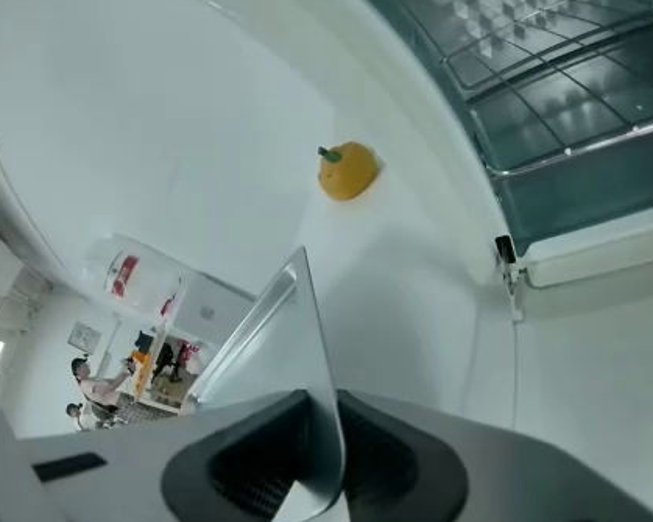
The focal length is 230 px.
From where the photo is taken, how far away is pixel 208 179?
0.558m

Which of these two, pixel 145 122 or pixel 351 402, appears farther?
pixel 145 122

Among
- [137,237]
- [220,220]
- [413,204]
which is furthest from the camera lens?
[137,237]

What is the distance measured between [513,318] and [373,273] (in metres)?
0.159

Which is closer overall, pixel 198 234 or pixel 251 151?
pixel 251 151

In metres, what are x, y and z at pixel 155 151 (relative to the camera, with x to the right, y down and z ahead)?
(-0.437, -0.287, 0.495)

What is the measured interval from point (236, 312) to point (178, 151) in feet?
2.651

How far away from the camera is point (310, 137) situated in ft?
1.399

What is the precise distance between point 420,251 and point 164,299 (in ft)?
3.705

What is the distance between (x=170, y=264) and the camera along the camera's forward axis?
3.243 feet

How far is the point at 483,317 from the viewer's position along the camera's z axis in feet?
0.466

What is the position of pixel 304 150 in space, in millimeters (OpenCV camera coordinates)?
(-43, -224, 451)

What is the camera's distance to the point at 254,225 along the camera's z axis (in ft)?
2.239

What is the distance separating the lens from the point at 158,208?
0.686 metres

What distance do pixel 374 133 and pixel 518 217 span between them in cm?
9.5

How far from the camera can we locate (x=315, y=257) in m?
0.370

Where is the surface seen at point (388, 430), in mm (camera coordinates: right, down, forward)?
(21, 54, 64)

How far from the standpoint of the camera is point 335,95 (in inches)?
2.53

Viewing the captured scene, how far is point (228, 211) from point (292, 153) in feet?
0.968

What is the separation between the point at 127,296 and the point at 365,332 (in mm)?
1134

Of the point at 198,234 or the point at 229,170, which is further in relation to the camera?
the point at 198,234

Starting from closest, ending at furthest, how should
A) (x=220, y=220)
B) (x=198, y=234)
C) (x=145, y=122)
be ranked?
1. (x=145, y=122)
2. (x=220, y=220)
3. (x=198, y=234)

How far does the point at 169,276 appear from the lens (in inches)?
38.40
